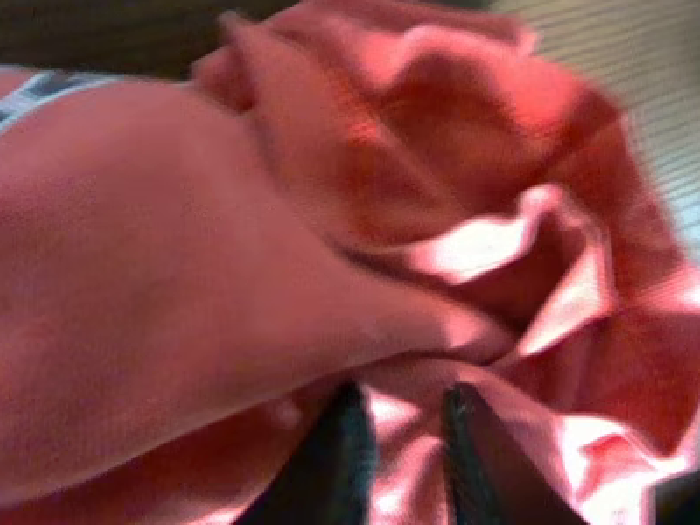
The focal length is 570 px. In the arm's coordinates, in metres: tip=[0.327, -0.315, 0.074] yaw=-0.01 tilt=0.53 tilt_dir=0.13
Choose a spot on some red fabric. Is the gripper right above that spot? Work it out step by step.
Red fabric: pixel (363, 212)
Where the gripper would land: (402, 412)
Offset right in the picture ≈ 0.002 m
Offset up in the picture ≈ 0.031 m
Picture right, in the arm's axes = (cos(yaw), sin(yaw)) = (cos(-0.01), sin(-0.01)) = (1.000, -0.010)
Picture up, in the arm's axes = (-sin(yaw), cos(yaw)) = (0.010, 1.000)
Move = offset right · picture right + offset up · picture up = 0.002 · (1.000, -0.010) + 0.031 · (0.010, 1.000) = (0.002, 0.031) m
Goal = tip + move = (0.327, -0.315) + (0.002, 0.031) = (0.329, -0.284) m
Distance to move = √(0.002² + 0.031²) = 0.031 m
Lined up (within 0.02 m)? 0.031 ≥ 0.02, so no
